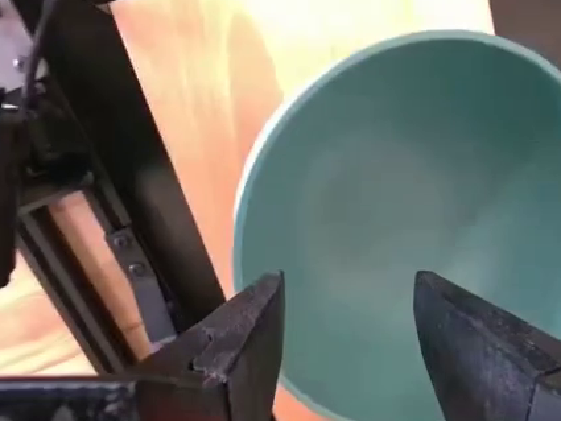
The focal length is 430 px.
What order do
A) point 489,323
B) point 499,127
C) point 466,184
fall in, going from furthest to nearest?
1. point 466,184
2. point 499,127
3. point 489,323

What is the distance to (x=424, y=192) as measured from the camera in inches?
9.20

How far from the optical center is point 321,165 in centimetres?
21.9

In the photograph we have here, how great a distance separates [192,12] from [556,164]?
196 mm

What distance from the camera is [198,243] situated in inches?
11.75

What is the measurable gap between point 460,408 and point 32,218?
283 millimetres

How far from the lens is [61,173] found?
26.2 cm

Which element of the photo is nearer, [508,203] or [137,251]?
[508,203]

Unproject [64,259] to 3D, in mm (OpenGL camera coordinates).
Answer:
(-144, -33, -295)

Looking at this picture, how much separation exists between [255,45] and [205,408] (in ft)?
0.702

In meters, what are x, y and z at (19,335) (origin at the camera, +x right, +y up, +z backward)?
(-0.189, -0.091, -0.322)

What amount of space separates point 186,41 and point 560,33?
9.58 inches

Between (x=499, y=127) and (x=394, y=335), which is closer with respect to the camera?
(x=499, y=127)

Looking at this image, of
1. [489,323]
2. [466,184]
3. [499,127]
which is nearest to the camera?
[489,323]

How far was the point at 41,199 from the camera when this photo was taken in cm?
26.7

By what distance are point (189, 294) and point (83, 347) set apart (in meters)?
0.081

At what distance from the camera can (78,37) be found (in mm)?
263

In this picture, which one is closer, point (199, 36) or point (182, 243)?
point (199, 36)

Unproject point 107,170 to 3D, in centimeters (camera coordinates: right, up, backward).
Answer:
(-10.9, 2.5, -27.9)

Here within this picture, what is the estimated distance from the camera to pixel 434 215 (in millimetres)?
238

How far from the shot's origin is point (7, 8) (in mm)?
248

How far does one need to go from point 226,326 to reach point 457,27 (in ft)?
0.744

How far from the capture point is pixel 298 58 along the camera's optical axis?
234mm
